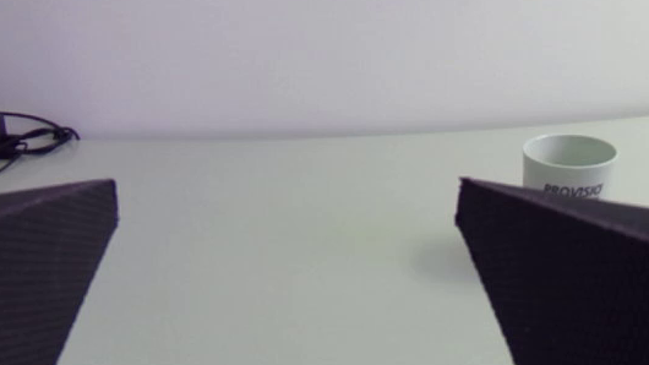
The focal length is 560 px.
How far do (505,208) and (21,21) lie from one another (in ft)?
2.872

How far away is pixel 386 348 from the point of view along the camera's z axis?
37.6cm

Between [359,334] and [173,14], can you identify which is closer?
[359,334]

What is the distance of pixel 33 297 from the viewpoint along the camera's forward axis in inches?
3.01

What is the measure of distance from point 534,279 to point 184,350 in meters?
0.335

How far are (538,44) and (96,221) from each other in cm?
79.1

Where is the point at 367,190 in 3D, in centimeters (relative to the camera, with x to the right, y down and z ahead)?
(4.9, 1.0, 63.0)

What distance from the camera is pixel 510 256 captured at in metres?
0.096

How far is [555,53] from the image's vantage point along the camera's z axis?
77.5 cm

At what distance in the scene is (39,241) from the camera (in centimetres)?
7.8

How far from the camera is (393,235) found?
0.531 metres

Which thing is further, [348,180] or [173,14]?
[173,14]

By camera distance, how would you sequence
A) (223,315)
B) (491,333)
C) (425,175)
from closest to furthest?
(491,333)
(223,315)
(425,175)

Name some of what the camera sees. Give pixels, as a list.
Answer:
- cup (567, 162)

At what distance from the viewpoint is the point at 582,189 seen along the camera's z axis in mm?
393

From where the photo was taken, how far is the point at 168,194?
0.637 metres

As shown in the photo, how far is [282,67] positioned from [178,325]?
47.8 cm

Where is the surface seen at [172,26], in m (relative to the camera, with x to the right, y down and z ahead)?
(-0.223, -0.224, 0.769)
